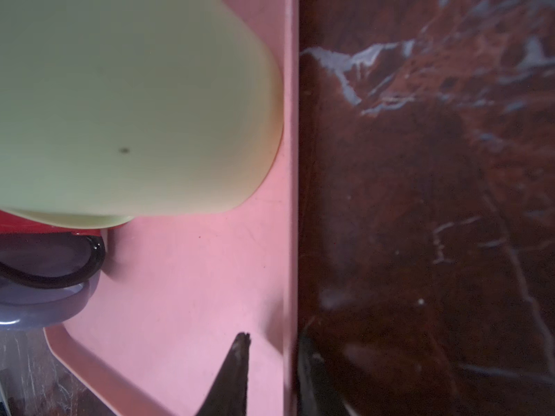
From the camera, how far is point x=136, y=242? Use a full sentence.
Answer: In camera coordinates, point x=136, y=242 has a depth of 151 mm.
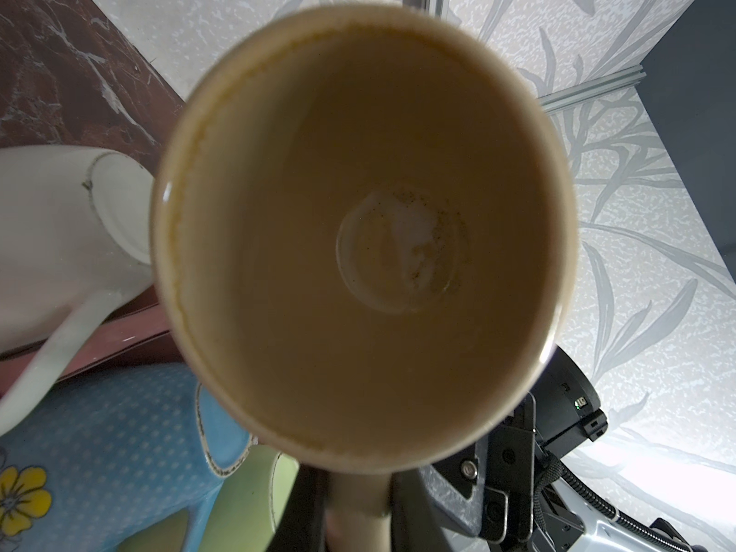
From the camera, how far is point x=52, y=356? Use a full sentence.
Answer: In camera coordinates, point x=52, y=356 has a depth of 125 mm.
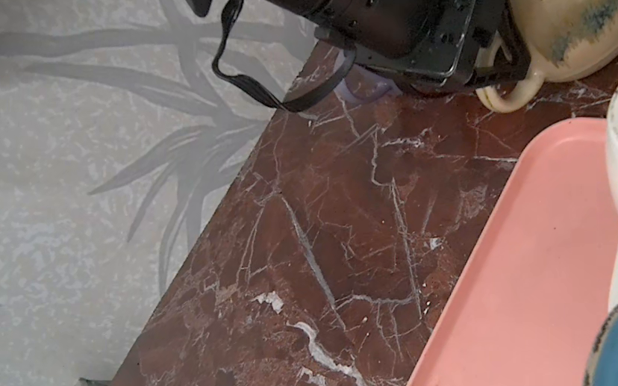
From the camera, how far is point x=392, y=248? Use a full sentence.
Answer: In camera coordinates, point x=392, y=248 has a depth of 408 mm.
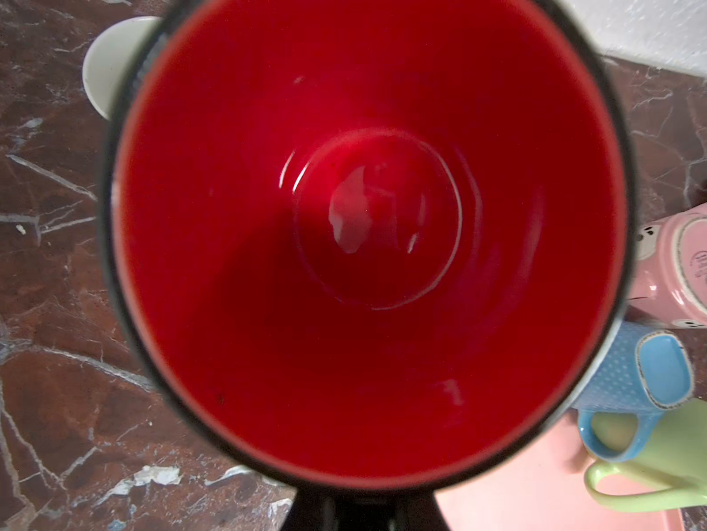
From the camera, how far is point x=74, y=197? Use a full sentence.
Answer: In camera coordinates, point x=74, y=197 has a depth of 274 mm.
